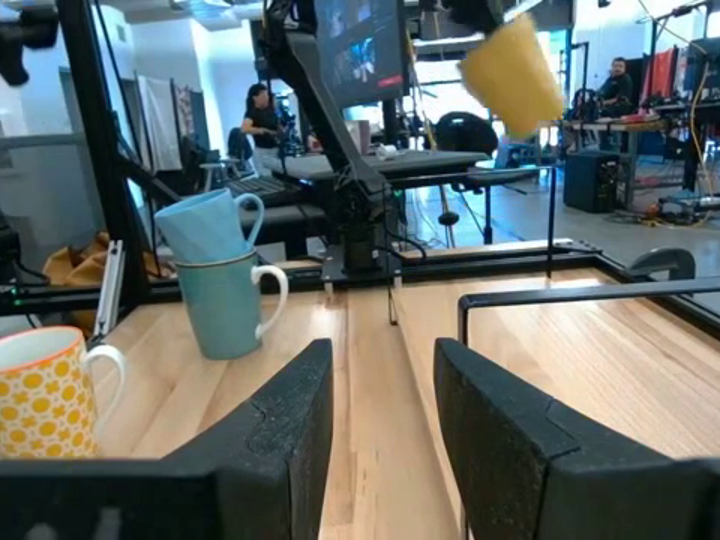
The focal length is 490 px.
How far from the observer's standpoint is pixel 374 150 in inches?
58.14

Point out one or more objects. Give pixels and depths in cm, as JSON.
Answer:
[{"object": "yellow mug", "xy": [512, 68], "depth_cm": 52.7}]

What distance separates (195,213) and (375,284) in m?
0.346

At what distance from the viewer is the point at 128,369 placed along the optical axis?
1.838 feet

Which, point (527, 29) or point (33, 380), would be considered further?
point (527, 29)

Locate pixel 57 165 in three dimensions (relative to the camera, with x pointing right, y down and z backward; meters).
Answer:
(-0.966, -0.333, -1.515)

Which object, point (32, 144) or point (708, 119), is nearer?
point (32, 144)

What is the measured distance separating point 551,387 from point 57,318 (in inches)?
29.74

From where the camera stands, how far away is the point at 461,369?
9.0cm

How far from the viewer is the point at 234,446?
0.060m

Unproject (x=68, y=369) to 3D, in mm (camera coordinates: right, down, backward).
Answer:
(-226, 77, -367)

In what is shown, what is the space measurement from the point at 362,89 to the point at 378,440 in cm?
105.5

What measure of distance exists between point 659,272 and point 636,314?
106 mm

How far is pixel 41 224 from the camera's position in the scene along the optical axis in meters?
1.448

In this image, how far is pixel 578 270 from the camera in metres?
0.773

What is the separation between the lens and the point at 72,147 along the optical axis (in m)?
1.564

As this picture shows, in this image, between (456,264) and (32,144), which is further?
(32,144)

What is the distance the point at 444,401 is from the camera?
0.320ft
